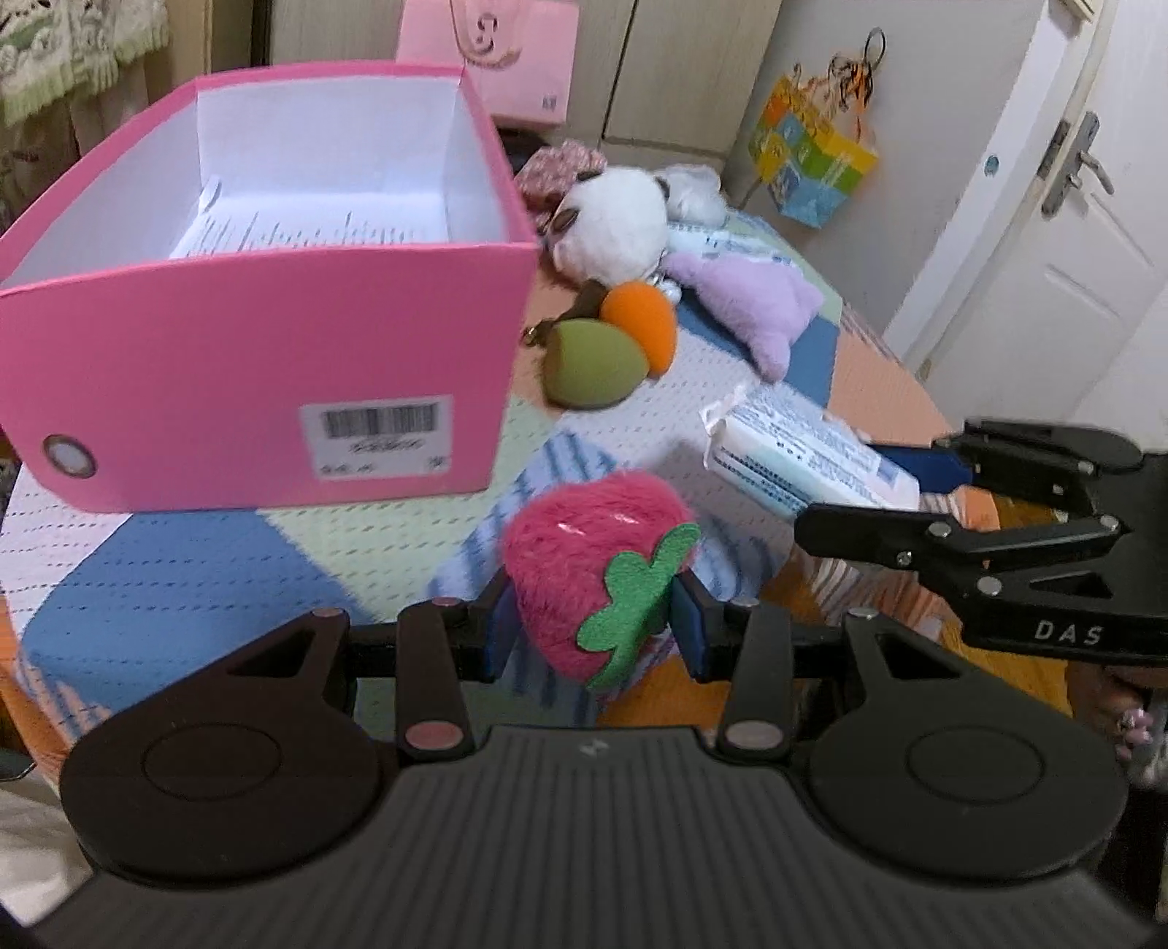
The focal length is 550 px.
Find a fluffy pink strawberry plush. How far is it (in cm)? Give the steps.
Location: (593, 555)
Edge pixels: (536, 646), (655, 477)
Size in pixels = sqrt((655 - 536)^2 + (646 - 477)^2) = 207 px
True size ≈ 5.9 cm
Depth = focal length * true size / size in pixels = 550 * 5.9 / 207 = 15.7 cm
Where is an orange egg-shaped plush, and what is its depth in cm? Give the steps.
Location: (634, 308)
Edge pixels: (615, 287), (674, 354)
Size in pixels = sqrt((674 - 615)^2 + (354 - 287)^2) = 89 px
True size ≈ 4.8 cm
Depth = focal length * true size / size in pixels = 550 * 4.8 / 89 = 29.7 cm
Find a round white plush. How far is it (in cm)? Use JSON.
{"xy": [618, 239], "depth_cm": 30.0}
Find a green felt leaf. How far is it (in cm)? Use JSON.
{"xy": [634, 585], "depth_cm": 14.2}
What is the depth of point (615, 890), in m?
0.036
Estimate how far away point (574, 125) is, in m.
1.028
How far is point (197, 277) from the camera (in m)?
0.108
